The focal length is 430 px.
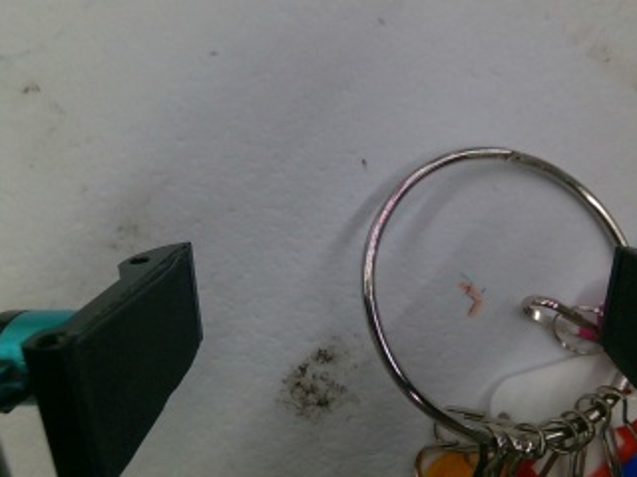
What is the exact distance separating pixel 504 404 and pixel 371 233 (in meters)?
0.068

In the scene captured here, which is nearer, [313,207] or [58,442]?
[58,442]

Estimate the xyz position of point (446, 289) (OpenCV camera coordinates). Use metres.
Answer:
(0.041, 0.016, 0.133)

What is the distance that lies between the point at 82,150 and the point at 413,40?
11.1 cm

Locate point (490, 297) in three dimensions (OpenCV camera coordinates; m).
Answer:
(0.055, 0.019, 0.133)

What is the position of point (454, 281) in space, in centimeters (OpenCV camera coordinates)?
(4.3, 1.4, 13.4)

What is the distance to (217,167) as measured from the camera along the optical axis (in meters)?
0.138

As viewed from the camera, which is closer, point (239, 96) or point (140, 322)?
point (140, 322)

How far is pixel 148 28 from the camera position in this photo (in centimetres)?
14.2

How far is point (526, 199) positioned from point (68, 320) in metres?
0.127

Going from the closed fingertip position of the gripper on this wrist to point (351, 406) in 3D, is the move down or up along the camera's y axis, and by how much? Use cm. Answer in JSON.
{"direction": "down", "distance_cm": 4.4}

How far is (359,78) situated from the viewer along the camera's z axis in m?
0.139

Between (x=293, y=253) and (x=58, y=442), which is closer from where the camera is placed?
(x=58, y=442)

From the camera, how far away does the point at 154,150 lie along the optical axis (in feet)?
0.458

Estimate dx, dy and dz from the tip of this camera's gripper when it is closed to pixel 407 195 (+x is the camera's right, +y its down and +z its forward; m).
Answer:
(0.009, -0.021, 0.024)

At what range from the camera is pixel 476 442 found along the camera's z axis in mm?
121

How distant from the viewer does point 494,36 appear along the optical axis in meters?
0.139

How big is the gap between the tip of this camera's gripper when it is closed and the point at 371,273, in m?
0.023

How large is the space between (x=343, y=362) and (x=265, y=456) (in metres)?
0.036

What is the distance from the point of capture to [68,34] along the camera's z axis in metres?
0.143

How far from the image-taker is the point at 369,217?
13.6 cm

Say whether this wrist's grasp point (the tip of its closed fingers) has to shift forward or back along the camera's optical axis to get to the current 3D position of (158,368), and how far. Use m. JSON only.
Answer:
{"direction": "back", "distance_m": 0.034}

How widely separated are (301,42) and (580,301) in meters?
0.123

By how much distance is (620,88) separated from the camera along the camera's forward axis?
136 millimetres

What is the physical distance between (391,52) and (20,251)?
13.1 centimetres
